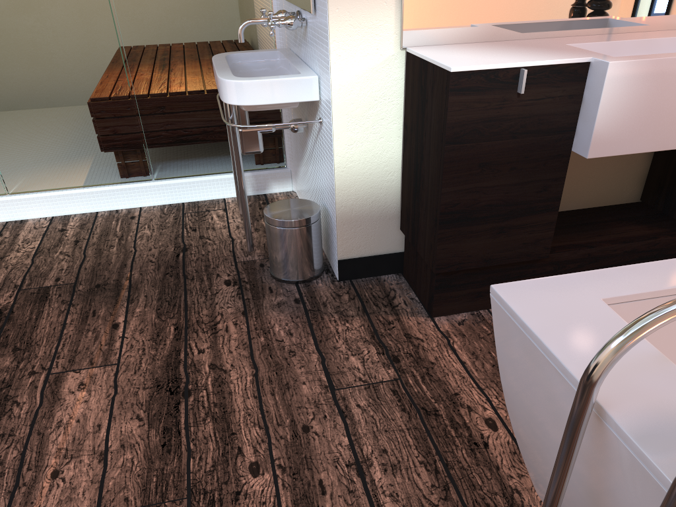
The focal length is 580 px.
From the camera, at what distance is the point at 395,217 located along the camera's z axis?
220 centimetres

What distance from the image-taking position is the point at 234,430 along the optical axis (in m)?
1.63

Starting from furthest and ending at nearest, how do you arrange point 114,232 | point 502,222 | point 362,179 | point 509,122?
1. point 114,232
2. point 362,179
3. point 502,222
4. point 509,122

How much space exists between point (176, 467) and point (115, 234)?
152 centimetres

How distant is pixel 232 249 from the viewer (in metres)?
2.56

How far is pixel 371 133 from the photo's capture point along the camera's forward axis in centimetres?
200

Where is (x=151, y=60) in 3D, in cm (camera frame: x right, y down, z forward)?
(-85, -99, 268)

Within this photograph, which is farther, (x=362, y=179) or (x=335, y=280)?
(x=335, y=280)

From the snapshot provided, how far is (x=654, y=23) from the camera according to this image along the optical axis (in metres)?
2.00

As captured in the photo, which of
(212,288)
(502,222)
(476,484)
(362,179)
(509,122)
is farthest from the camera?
(212,288)

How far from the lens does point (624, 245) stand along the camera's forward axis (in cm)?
207

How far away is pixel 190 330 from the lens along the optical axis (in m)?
2.04

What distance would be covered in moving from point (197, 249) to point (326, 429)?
1244mm

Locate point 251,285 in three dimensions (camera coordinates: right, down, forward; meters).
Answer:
(-0.34, 0.03, 2.29)

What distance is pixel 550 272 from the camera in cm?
207

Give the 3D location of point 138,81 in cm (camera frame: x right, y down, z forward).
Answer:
(-93, -91, 271)

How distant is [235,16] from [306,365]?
67.6 inches

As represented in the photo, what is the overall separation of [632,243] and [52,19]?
2512 mm

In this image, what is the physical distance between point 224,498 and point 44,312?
3.81ft

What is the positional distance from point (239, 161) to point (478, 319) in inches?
41.9

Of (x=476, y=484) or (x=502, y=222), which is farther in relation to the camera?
(x=502, y=222)

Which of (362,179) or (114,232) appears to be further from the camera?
(114,232)

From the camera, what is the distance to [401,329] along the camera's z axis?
6.59 feet
